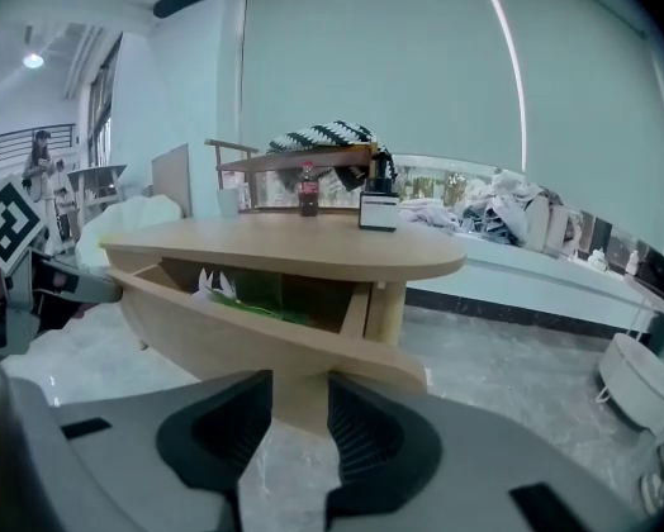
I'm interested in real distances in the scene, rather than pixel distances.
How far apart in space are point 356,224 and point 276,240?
21.8cm

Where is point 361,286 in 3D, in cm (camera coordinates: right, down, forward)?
(3.4, 2.3, 21.7)

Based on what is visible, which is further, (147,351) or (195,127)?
(195,127)

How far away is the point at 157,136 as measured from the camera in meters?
1.116

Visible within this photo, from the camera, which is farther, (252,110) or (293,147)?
(252,110)

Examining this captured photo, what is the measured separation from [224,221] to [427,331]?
893 mm

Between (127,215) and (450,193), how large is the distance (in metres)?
2.398

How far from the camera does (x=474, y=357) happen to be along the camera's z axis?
0.633 metres

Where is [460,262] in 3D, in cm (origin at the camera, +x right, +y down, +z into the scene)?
(15.0, -0.5, 20.8)

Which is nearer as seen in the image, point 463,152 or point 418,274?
point 418,274

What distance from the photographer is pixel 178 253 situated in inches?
8.33

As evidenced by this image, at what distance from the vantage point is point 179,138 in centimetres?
106.7

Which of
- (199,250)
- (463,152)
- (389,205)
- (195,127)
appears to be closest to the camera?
(199,250)

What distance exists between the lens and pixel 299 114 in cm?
100.8

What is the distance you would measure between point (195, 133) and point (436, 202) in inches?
65.08

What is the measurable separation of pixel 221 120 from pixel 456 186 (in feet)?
5.116

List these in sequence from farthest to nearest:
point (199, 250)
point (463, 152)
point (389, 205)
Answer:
point (463, 152) → point (389, 205) → point (199, 250)

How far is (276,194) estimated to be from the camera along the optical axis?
1.406 meters

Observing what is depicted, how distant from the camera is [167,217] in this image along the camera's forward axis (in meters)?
1.104

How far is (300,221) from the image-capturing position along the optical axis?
0.455 metres

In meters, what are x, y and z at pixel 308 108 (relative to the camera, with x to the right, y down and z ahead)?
(-0.109, -0.953, 0.982)

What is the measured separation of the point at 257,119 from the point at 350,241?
1373mm

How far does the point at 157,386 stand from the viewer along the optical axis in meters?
0.381
